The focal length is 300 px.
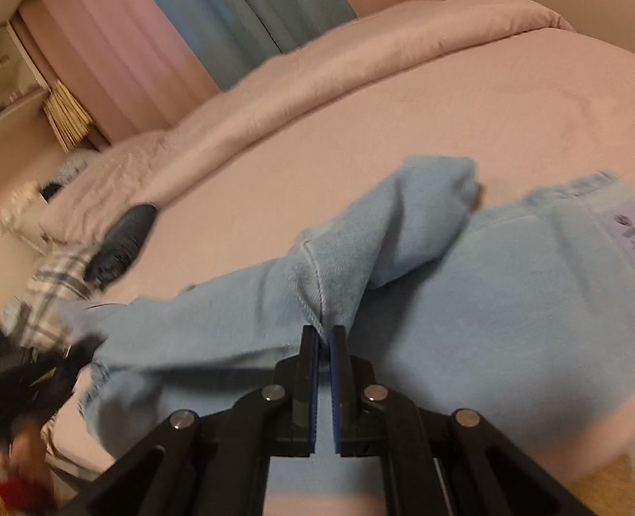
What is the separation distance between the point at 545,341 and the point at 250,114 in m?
0.688

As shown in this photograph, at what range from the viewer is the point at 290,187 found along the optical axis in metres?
0.395

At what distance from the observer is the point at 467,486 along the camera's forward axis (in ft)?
0.148

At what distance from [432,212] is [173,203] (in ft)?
2.477

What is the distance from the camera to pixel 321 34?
1062mm

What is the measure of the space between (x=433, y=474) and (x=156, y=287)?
48.2 centimetres

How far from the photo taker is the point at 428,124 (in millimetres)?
320

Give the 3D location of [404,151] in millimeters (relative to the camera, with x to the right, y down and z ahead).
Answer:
(97, -120, 307)

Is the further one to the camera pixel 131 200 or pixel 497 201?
pixel 131 200

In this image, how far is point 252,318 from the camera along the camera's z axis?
15.3 cm

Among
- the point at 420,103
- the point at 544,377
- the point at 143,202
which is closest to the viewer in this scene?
the point at 544,377

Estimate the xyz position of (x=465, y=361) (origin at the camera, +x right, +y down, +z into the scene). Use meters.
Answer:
(0.078, 0.055, 0.136)

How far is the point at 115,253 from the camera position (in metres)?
0.587

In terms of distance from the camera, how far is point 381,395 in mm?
76

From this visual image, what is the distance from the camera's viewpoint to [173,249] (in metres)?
0.505

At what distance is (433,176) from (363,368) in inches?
5.82

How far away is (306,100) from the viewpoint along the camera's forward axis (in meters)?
0.576

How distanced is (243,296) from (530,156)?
0.257 metres

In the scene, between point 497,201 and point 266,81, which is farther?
point 266,81

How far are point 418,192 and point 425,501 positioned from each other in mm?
175

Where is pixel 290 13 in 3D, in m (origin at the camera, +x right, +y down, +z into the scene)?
(-0.132, -1.108, 0.990)

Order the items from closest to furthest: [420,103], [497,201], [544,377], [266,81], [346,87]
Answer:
[544,377]
[497,201]
[420,103]
[346,87]
[266,81]
